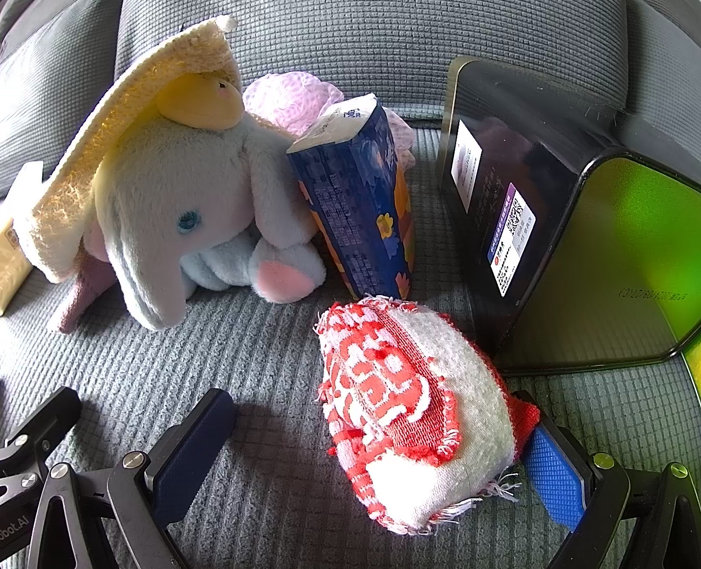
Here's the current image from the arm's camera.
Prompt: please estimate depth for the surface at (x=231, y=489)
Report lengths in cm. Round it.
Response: 8 cm

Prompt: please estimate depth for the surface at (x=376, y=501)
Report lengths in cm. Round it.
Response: 6 cm

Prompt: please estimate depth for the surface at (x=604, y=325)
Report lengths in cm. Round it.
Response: 8 cm

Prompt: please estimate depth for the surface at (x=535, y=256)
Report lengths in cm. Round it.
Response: 7 cm

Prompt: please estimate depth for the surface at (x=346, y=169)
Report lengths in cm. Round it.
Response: 9 cm

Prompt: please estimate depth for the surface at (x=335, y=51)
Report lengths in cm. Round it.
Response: 23 cm

